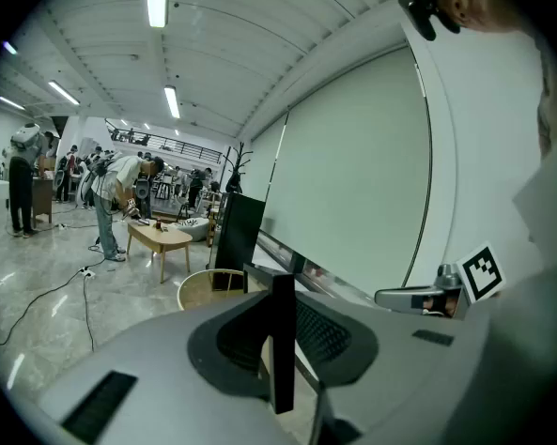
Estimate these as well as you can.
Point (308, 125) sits 142cm from the camera.
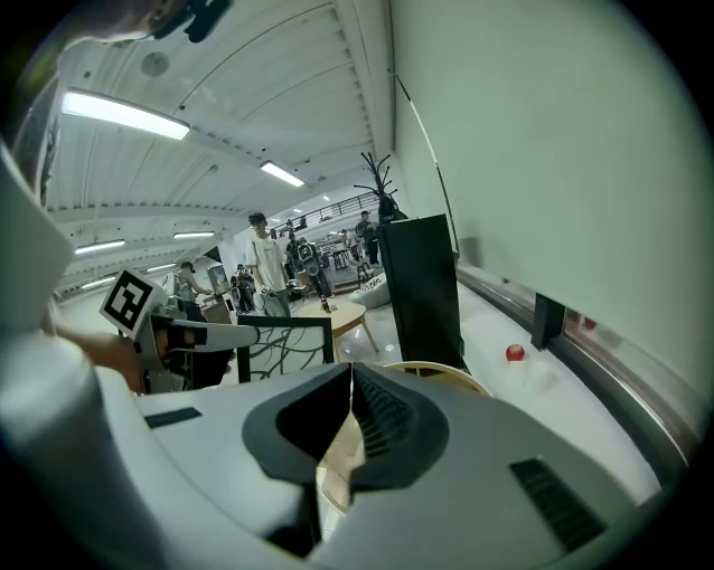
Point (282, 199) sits 404cm from the camera.
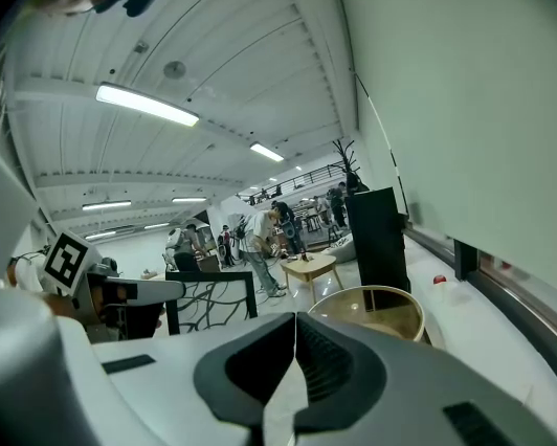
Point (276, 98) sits 222cm from the camera.
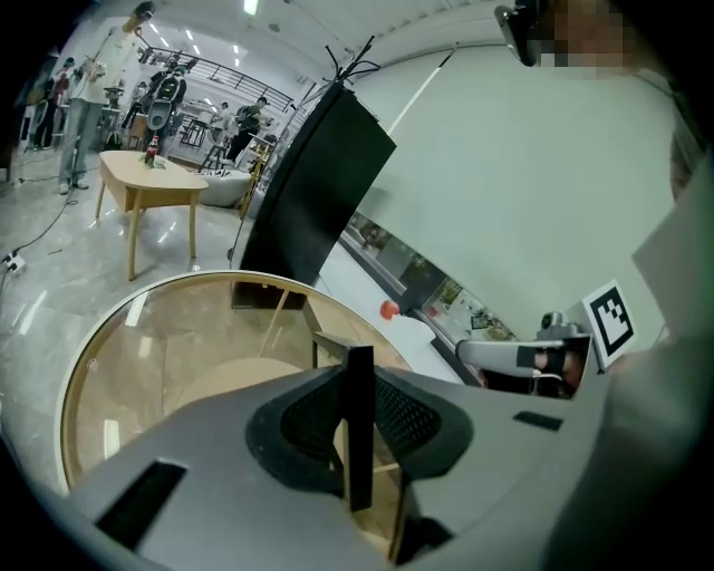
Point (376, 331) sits 47cm from the camera.
